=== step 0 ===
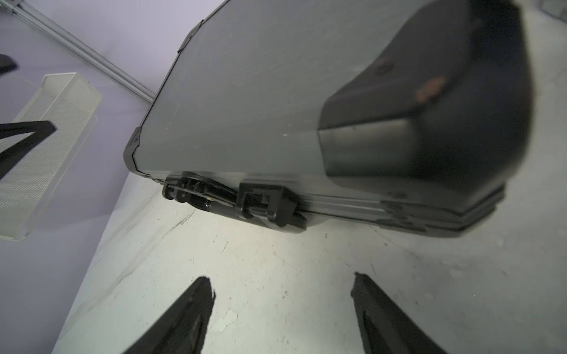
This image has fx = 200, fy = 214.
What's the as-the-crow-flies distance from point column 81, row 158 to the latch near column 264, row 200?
~27.2 inches

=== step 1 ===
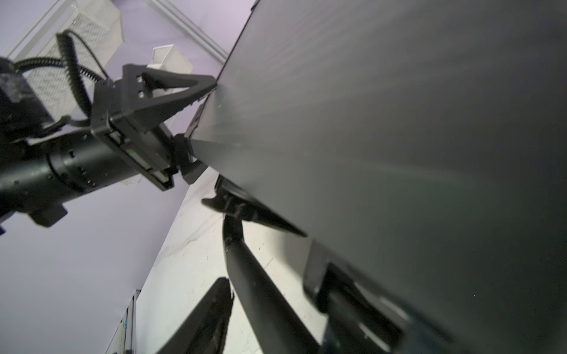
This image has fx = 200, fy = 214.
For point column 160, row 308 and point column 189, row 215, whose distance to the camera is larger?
point column 189, row 215

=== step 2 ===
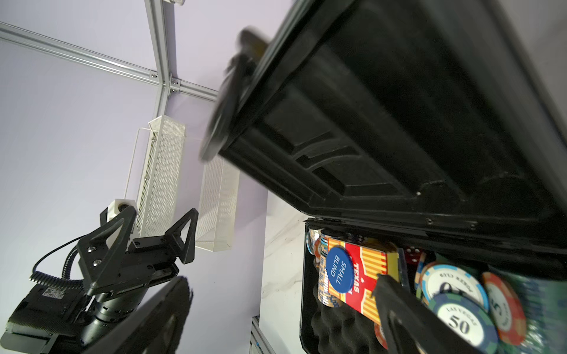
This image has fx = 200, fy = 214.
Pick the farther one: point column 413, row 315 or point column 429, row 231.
point column 429, row 231

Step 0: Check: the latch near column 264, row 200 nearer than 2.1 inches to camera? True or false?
false

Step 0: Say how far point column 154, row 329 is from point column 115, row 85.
~32.3 inches

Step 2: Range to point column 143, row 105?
~25.4 inches

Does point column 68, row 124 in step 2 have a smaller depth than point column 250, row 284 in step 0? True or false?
false

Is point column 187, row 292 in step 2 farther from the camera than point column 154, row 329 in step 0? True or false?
true

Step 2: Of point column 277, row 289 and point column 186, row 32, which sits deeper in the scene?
point column 277, row 289

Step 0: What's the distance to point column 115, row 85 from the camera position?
~25.2 inches

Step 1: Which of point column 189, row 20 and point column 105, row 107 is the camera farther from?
point column 189, row 20

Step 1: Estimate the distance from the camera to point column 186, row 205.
~21.2 inches

